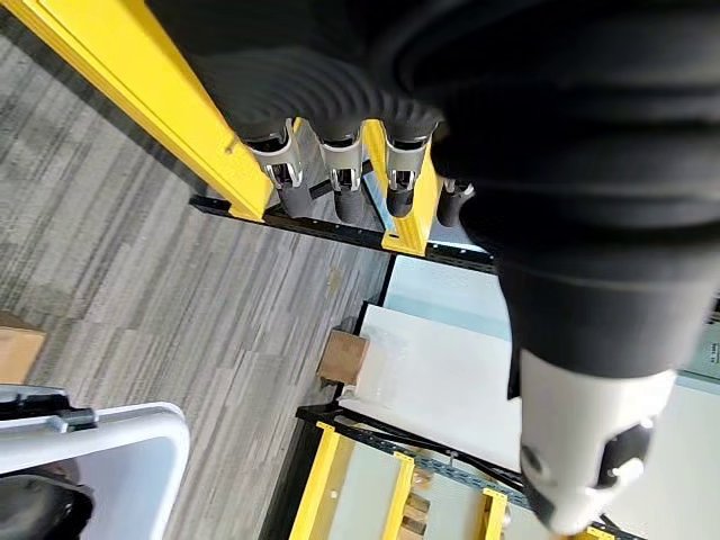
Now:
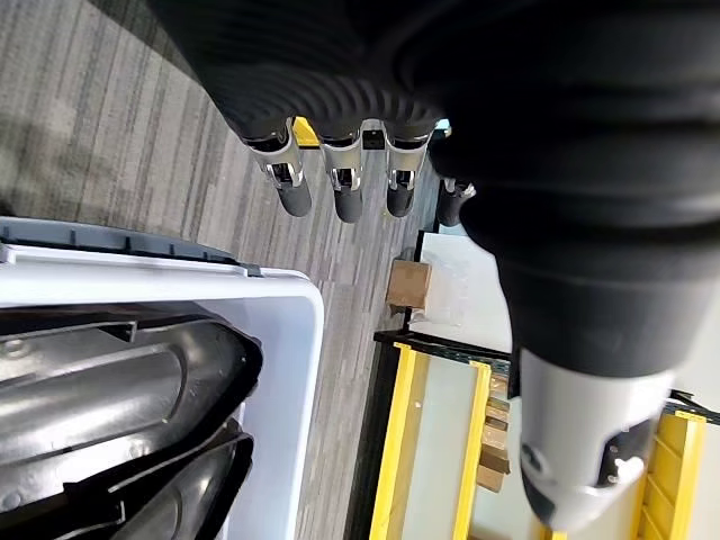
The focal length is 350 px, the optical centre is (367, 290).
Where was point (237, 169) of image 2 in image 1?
[164, 229]
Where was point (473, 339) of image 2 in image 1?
[402, 422]
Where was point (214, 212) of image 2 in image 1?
[123, 273]
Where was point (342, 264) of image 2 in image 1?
[272, 333]
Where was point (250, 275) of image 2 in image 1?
[73, 427]
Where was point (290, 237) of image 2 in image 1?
[214, 303]
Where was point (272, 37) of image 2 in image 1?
on the gripper
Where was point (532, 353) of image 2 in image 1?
on the gripper
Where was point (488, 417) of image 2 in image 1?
[406, 518]
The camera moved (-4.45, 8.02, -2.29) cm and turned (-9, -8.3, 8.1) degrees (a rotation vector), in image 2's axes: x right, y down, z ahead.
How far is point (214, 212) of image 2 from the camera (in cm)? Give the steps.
Same point in image 1: (123, 273)
Lens distortion: small
With the camera's turn undone = (123, 273) rotated by (9, 8.3, -8.1) degrees = (186, 250)
Parallax in y = 250 - 212 = 38 px
Pixels from centre = 250 - 290 = -40 px
Depth = (focal length * move down - pixels from centre * move ahead) / parallax = (350 * 8.02 - (-40) * (-2.29)) / 38 = (2807 - 91.6) / 38 = 2715.4 / 38 = 71.5 cm
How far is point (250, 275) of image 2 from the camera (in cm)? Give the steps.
Same point in image 1: (73, 427)
Lens distortion: small
With the camera's turn undone = (73, 427) rotated by (9, 8.3, -8.1) degrees = (177, 388)
Parallax in y = 388 - 275 = 113 px
Pixels from centre = 388 - 290 = 98 px
Depth = (focal length * move down - pixels from centre * move ahead) / parallax = (350 * 8.02 - 98 * (-2.29)) / 113 = (2807 - (-224.42)) / 113 = 3031.42 / 113 = 26.8 cm
